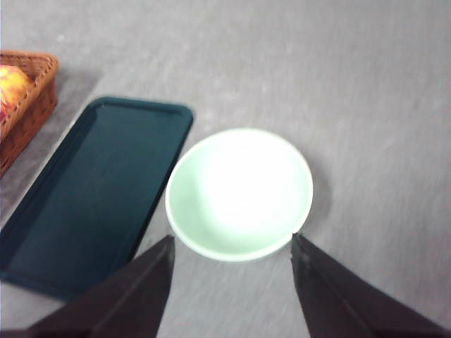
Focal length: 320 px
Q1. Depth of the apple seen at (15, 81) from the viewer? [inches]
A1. 16.0 inches from the camera.

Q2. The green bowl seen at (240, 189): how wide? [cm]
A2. Something like 13.6 centimetres.

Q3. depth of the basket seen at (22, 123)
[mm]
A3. It's roughly 396 millimetres from the lens.

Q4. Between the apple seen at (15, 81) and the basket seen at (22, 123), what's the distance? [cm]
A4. Straight line: 6.0 centimetres.

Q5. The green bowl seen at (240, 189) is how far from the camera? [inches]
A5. Depth: 14.0 inches.

